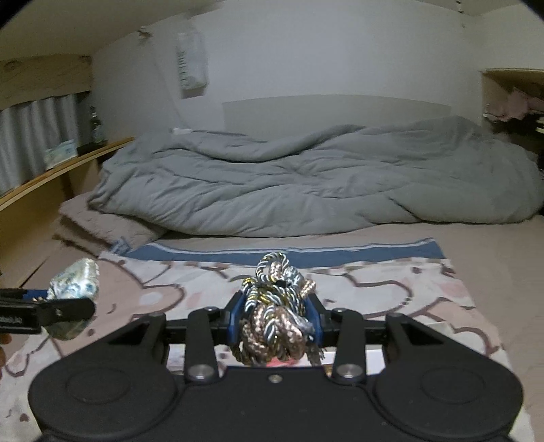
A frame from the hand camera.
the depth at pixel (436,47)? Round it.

About 0.80 metres from the camera.

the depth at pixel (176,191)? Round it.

About 0.77 metres from the camera.

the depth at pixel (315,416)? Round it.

About 0.04 metres from the camera.

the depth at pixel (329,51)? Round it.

About 0.92 metres from the camera.

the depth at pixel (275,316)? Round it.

About 0.11 metres from the camera.

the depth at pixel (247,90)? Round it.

About 1.06 metres from the camera.

